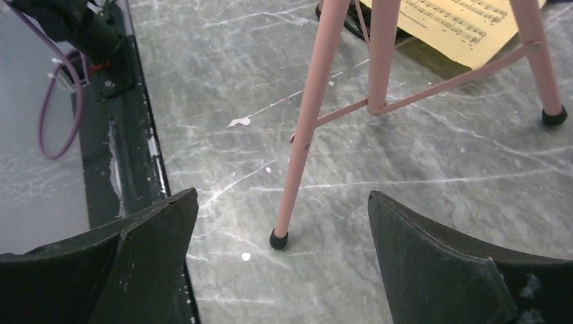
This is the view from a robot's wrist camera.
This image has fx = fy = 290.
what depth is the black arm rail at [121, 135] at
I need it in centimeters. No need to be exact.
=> roughly 43 cm
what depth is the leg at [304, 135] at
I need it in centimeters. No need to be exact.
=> roughly 21 cm
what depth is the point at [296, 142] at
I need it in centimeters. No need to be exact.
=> roughly 22 cm
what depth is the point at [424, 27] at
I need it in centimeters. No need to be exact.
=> roughly 35 cm
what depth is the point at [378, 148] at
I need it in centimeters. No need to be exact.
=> roughly 35 cm
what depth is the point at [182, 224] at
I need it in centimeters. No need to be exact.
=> roughly 13 cm
